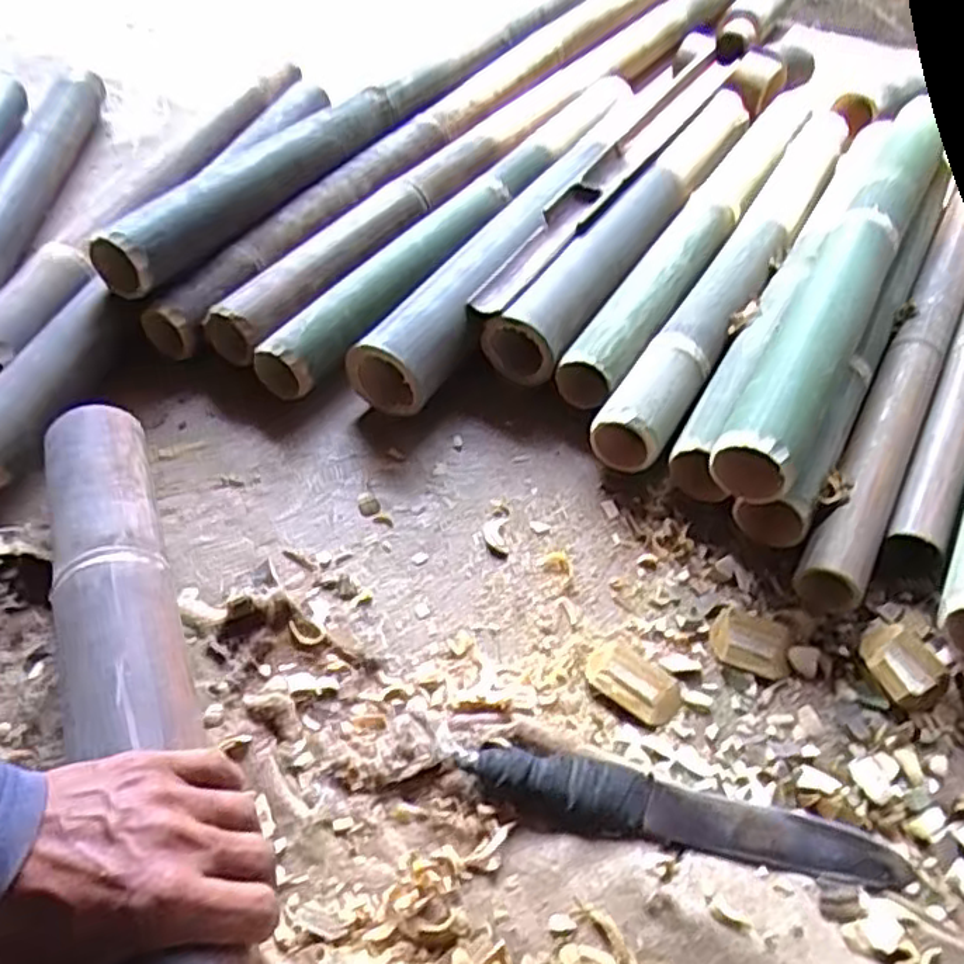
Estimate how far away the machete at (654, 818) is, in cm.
49.0
